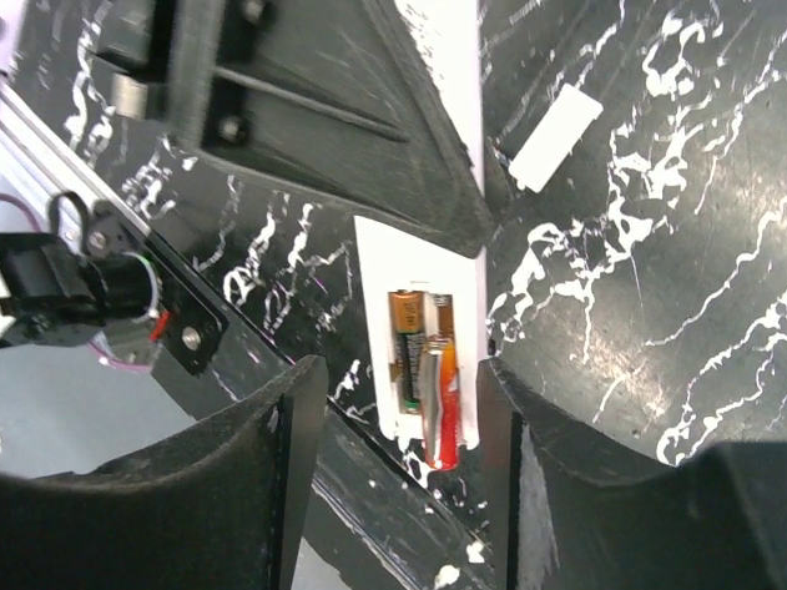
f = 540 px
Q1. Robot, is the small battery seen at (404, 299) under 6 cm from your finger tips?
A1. yes

